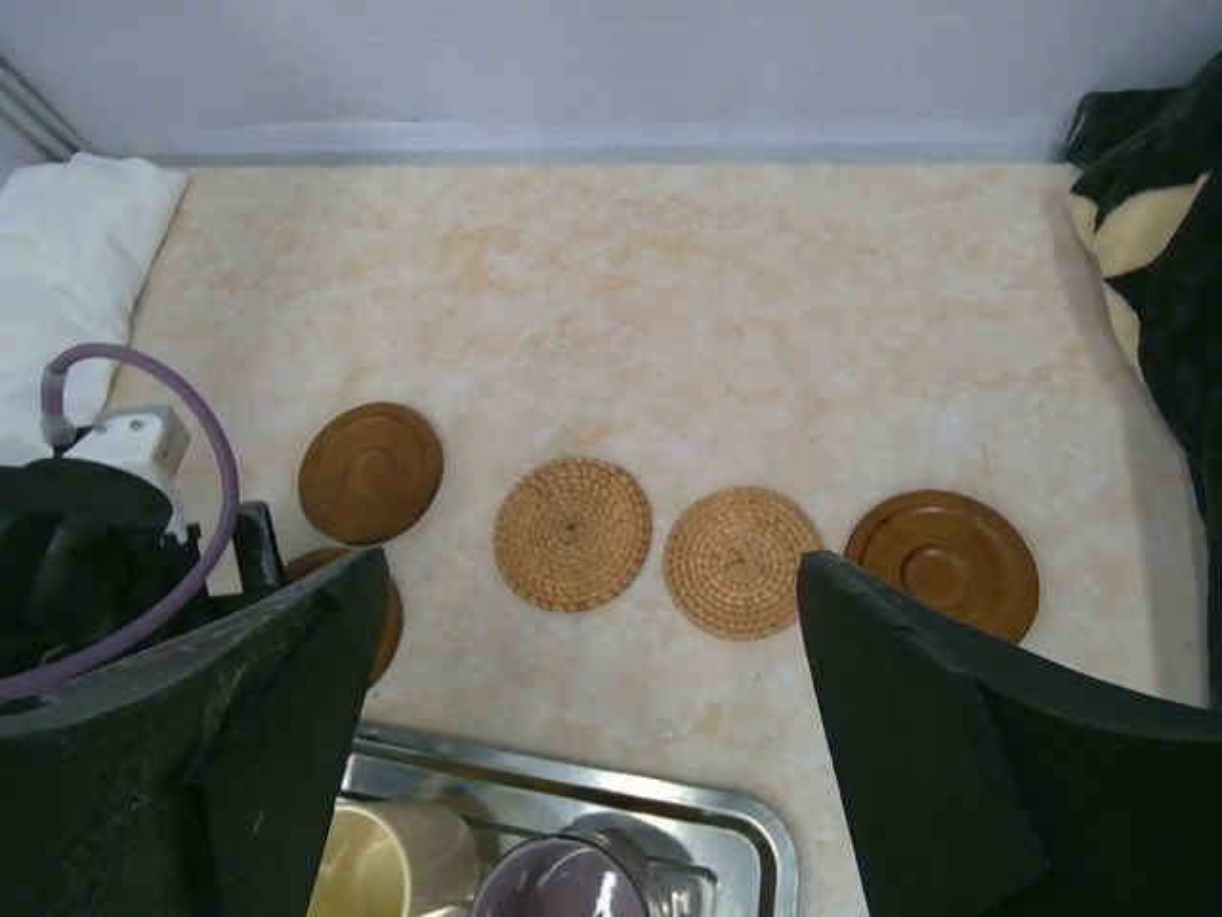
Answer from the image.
Query: Would you mind estimating how wide the woven coaster at x=575, y=524 is? Measure in cm. A rough figure will do.
Result: Width-wise, the woven coaster at x=575, y=524 comes in at 11 cm.
Query: nearer the camera? the woven coaster at x=575, y=524 or the rectangular steel tray
Result: Comparing how far the woven coaster at x=575, y=524 and the rectangular steel tray are from the camera, the nearer is the rectangular steel tray.
Query: Determine the distance from the woven coaster at x=575, y=524 to the dark wooden coaster at x=940, y=545. Measure in cm. A rough figure will do.
Result: The distance from the woven coaster at x=575, y=524 to the dark wooden coaster at x=940, y=545 is 23 cm.
Query: How far from the camera would you say the dark wooden coaster at x=940, y=545 is? Measure in cm. A rough figure will do.
Result: The distance between the camera and the dark wooden coaster at x=940, y=545 comes out to 45 cm.
